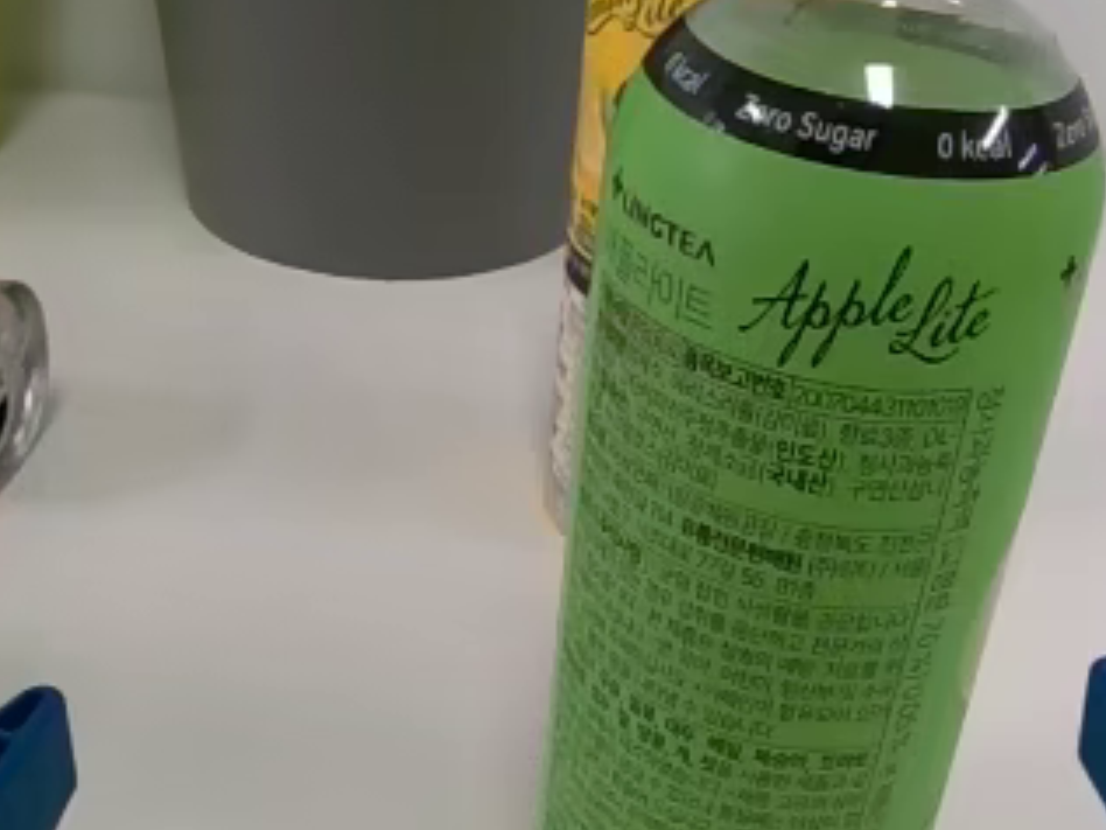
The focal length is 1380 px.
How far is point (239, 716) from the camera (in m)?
0.286
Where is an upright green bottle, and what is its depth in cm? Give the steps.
Pixel: (813, 453)
Opposite edges: (587, 354), (1043, 430)
Size in the image = sqrt((1043 - 587)**2 + (430 - 354)**2) = 462 px
Real size ~ 5.8 cm
Distance = focal length * real size / size in the image = 1380 * 5.8 / 462 = 17.3 cm
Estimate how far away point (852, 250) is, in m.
0.149
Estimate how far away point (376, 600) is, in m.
0.323
